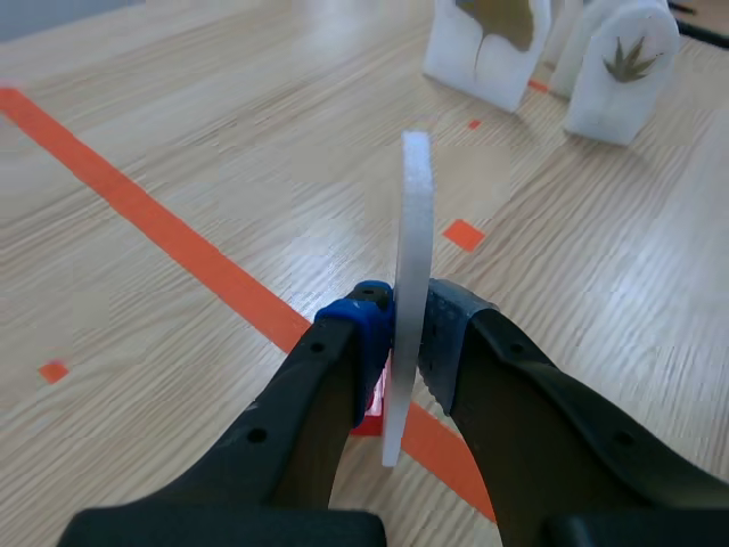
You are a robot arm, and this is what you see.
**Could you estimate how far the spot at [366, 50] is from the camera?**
About 39 cm.

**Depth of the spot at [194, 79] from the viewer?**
About 34 cm.

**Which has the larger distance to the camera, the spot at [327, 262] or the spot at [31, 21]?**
The spot at [31, 21].

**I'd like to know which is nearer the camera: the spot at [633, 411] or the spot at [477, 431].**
The spot at [477, 431].

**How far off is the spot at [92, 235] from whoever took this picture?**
About 24 cm.

